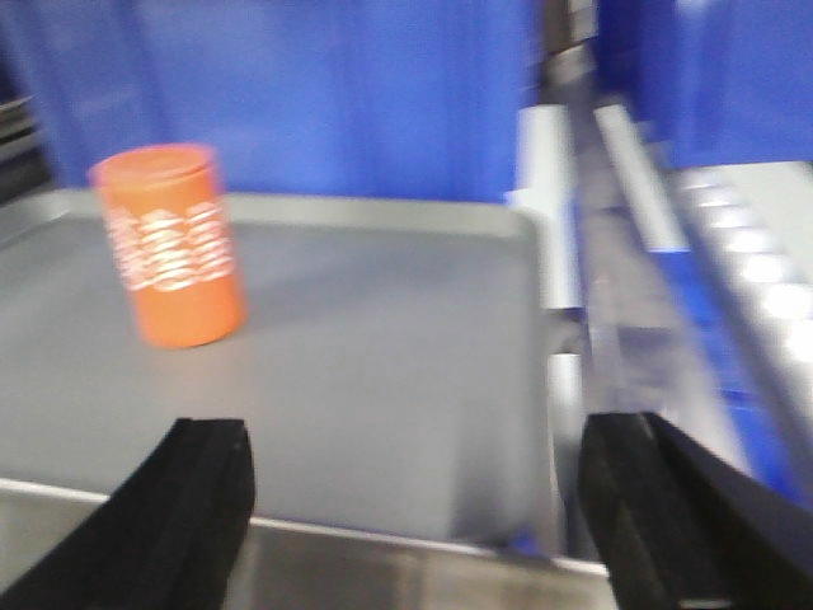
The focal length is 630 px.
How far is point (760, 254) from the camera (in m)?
0.364
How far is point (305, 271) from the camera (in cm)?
34.8
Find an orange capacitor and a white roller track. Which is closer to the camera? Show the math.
Orange capacitor: pixel (172, 245), depth ≈ 26.6 cm
White roller track: pixel (750, 281), depth ≈ 34.2 cm
Depths: 26.6 < 34.2
Closer: orange capacitor
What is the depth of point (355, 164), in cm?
41.1
